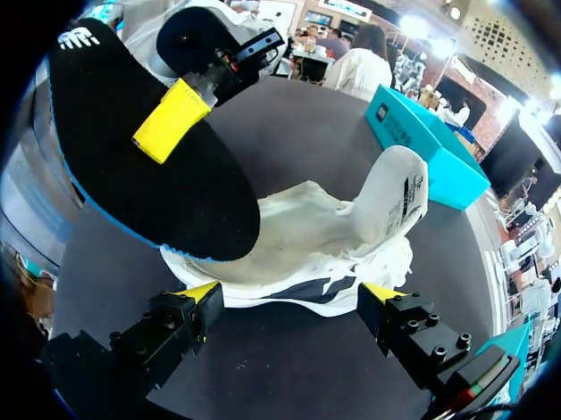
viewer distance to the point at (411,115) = 316 mm
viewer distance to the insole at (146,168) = 70 mm
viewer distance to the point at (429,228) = 302 mm
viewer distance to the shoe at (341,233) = 170 mm
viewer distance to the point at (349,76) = 830 mm
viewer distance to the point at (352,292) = 167 mm
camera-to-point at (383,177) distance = 122 mm
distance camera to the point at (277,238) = 180 mm
